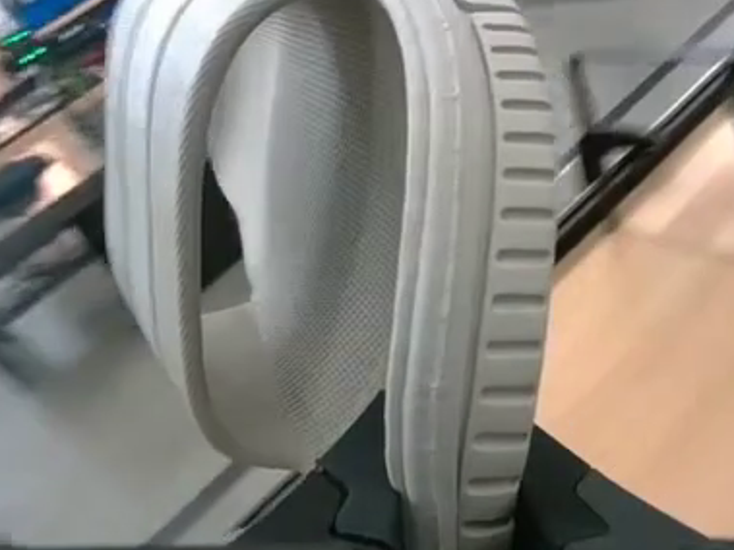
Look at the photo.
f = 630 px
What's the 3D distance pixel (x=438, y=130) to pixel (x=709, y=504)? About 29.5cm.
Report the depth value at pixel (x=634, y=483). I'd say 31.9cm.
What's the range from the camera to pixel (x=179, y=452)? The camera is 203.6cm from pixel (x=179, y=452).
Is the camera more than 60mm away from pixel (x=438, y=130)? yes
